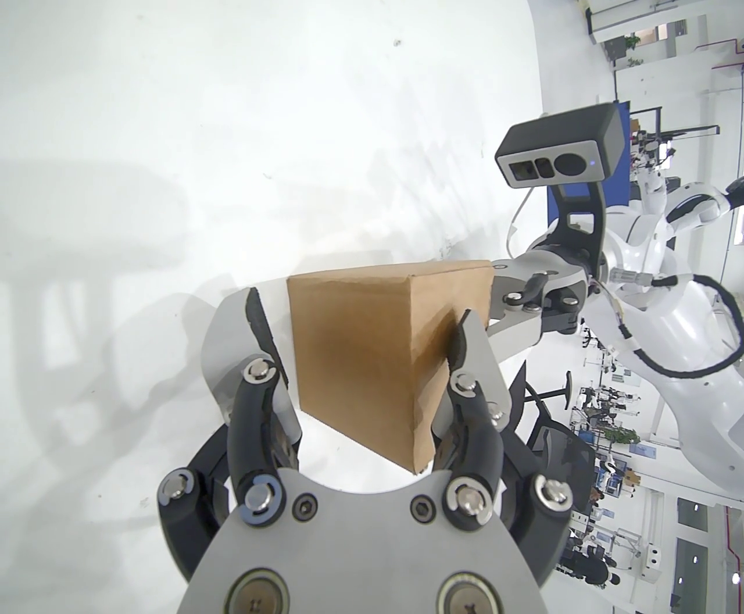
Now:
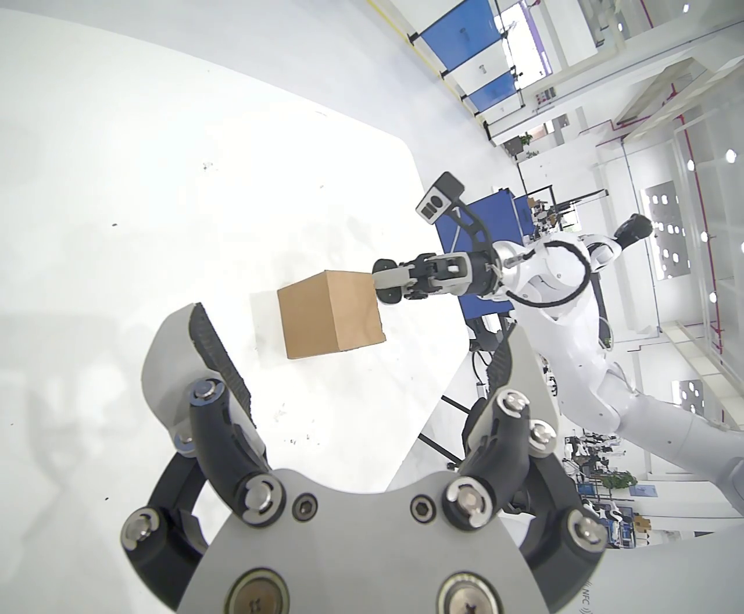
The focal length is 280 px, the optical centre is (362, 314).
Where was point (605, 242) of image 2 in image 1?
[715, 196]
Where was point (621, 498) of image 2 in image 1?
[619, 451]
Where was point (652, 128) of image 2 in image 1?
out of view
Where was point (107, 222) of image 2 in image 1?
out of view
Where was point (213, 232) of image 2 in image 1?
[127, 129]
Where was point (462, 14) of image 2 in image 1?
out of view
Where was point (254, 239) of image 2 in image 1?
[243, 151]
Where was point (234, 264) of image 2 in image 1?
[189, 216]
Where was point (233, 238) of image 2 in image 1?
[187, 147]
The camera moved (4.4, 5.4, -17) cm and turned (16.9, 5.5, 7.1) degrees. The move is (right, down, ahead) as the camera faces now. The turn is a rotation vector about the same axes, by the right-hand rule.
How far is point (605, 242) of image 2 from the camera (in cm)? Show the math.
In image 1: (715, 196)
Lens distortion: too large to triangulate
Depth by eye ~ 194.5 cm
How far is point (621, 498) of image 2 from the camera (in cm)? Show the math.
In image 1: (619, 451)
Lens distortion: too large to triangulate
Depth by eye ~ 525.2 cm
